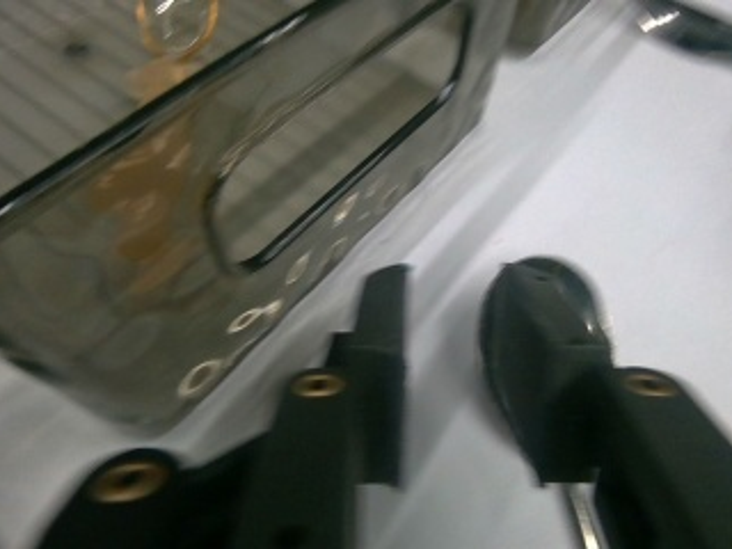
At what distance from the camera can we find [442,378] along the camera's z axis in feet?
0.42

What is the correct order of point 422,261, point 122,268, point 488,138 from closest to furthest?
1. point 122,268
2. point 422,261
3. point 488,138

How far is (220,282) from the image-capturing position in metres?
0.10

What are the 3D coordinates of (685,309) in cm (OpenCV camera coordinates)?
(9.6, 1.1, 14.0)

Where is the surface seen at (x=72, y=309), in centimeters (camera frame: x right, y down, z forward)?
(-4.0, 0.5, 7.1)

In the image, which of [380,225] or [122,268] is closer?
[122,268]

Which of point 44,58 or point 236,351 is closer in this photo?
point 236,351

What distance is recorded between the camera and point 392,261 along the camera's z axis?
5.72 inches

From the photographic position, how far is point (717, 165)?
17.2 centimetres

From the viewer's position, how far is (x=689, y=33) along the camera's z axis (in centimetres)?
20.9

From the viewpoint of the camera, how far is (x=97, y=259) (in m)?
0.07

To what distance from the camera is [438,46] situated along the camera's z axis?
19.7cm

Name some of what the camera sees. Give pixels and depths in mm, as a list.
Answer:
- dark spoon bowl (538, 332): 79 mm

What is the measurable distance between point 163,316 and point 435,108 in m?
0.09

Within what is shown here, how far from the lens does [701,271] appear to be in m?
0.15

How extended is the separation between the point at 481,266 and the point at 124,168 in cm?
10.4

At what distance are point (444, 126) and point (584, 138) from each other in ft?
0.21

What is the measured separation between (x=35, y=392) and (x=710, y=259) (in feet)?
0.63
